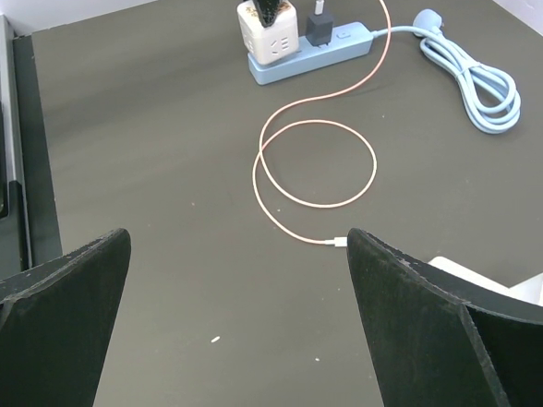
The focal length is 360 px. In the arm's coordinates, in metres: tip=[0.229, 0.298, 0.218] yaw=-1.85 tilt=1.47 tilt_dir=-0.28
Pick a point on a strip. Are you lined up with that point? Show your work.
Strip: pixel (358, 38)
Where the gripper would land, going straight down: (244, 341)
Offset right in the picture ≈ 0.156 m
Offset up in the picture ≈ 0.378 m
Picture right, in the arm's axes = (cos(yaw), sin(yaw)) = (cos(-1.85), sin(-1.85)) = (-0.276, -0.961)
Picture up, in the arm's axes = (-sin(yaw), cos(yaw)) = (0.961, -0.276)
Move = offset right × picture right + offset up × picture up = 0.156 × (-0.276, -0.961) + 0.378 × (0.961, -0.276) = (0.320, -0.254) m
New position = tip + move = (0.229, 0.298) + (0.320, -0.254) = (0.549, 0.044) m
Length of the move = √(0.320² + (-0.254)²) = 0.409 m
Lined up (within 0.02 m)? 0.409 ≥ 0.02, so no
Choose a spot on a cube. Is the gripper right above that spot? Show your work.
Cube: pixel (270, 29)
Where the gripper would land, going straight down: (244, 341)
Offset right in the picture ≈ 0.030 m
Offset up in the picture ≈ 0.314 m
Picture right, in the arm's axes = (cos(yaw), sin(yaw)) = (cos(-1.85), sin(-1.85)) = (-0.276, -0.961)
Picture up, in the arm's axes = (-sin(yaw), cos(yaw)) = (0.961, -0.276)
Move = offset right × picture right + offset up × picture up = 0.030 × (-0.276, -0.961) + 0.314 × (0.961, -0.276) = (0.293, -0.115) m
New position = tip + move = (0.229, 0.298) + (0.293, -0.115) = (0.522, 0.183) m
Length of the move = √(0.293² + (-0.115)²) = 0.315 m
Lined up (within 0.02 m)? 0.315 ≥ 0.02, so no
